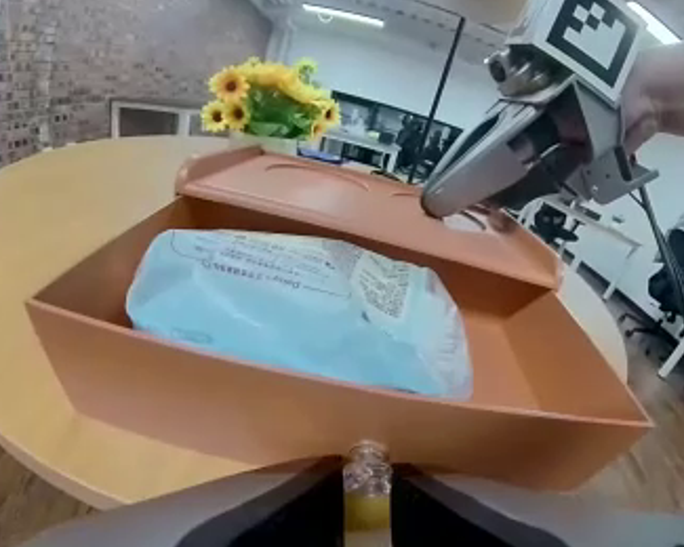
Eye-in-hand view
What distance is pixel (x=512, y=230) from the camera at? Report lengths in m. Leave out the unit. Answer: 0.248
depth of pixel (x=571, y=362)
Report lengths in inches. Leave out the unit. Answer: 6.3
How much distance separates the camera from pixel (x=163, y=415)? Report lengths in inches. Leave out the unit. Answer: 4.1
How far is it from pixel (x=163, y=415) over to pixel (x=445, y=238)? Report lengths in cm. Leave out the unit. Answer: 17.4
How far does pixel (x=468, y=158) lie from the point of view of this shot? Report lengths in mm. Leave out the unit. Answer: 194
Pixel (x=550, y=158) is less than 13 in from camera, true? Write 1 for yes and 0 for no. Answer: 1
